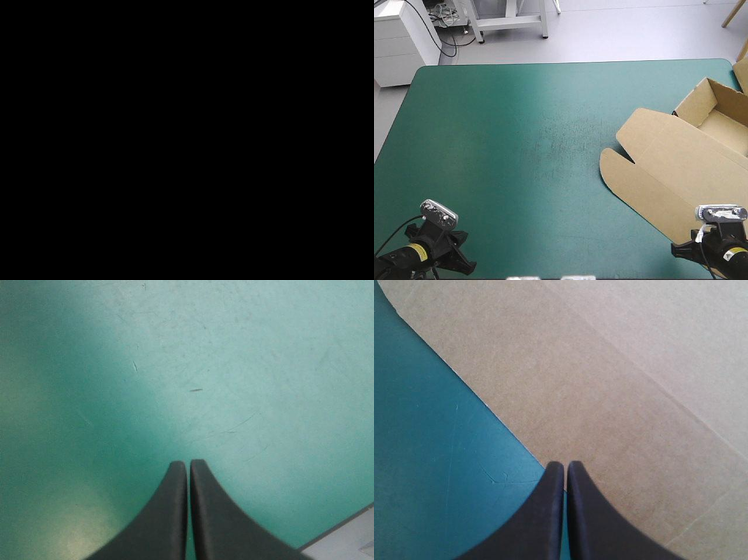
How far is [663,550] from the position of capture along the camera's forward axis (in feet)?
0.20

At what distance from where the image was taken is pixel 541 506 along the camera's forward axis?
83 millimetres

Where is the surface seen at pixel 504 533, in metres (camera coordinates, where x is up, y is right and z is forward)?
(-0.031, -0.013, 0.070)

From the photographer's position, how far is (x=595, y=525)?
7.4cm

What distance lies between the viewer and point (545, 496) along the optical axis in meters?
0.09

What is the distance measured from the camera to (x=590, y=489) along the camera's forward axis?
0.310 ft

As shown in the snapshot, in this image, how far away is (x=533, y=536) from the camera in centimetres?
6.8

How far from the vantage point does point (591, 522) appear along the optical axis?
0.07 m

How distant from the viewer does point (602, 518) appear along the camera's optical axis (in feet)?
0.25

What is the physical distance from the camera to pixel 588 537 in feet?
0.22
